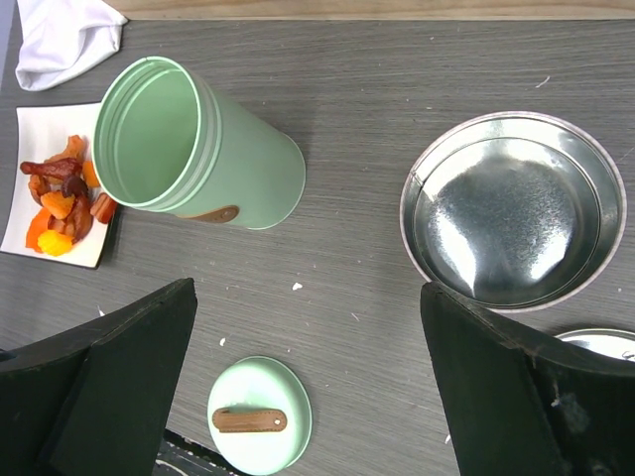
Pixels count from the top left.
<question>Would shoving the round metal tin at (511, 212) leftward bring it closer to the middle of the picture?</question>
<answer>Yes</answer>
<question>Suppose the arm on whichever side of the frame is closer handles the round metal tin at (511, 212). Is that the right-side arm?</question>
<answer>Yes</answer>
